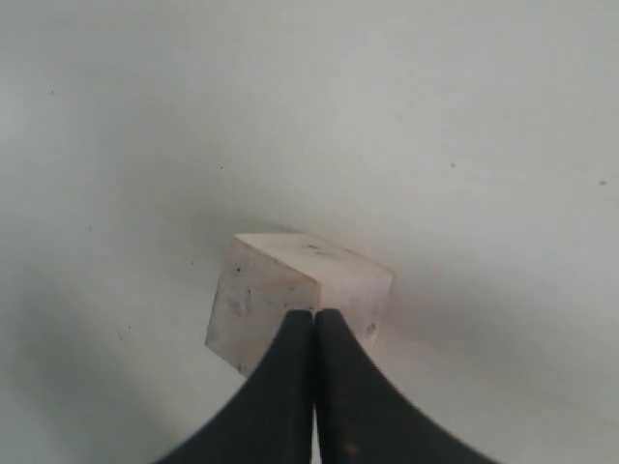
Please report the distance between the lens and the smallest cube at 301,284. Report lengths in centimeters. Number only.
12.9
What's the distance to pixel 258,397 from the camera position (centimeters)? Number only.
7.8
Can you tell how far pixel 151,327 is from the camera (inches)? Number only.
9.9
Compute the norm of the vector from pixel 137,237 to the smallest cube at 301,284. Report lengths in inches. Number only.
6.5
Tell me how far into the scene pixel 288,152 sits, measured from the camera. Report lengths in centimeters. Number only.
19.2
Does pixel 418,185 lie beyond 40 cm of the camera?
Nope.
